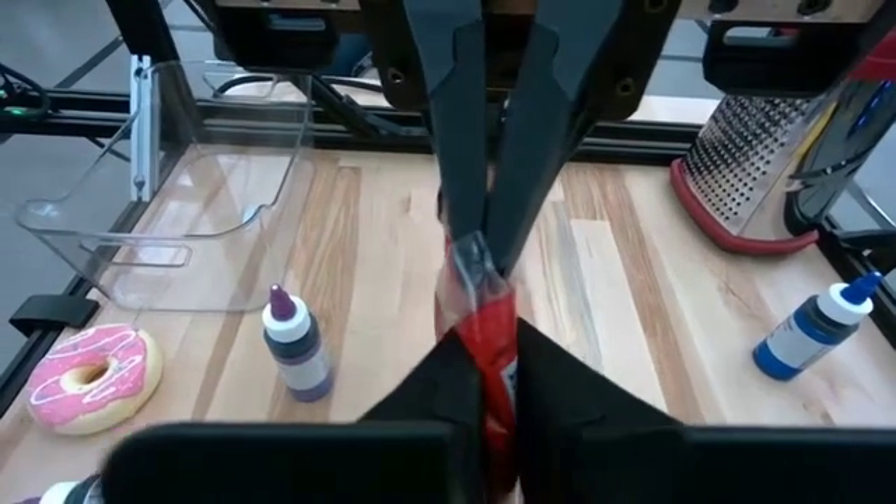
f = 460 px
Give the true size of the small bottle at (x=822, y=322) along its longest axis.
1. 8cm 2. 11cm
2. 11cm
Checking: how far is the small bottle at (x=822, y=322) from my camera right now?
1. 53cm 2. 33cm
2. 33cm
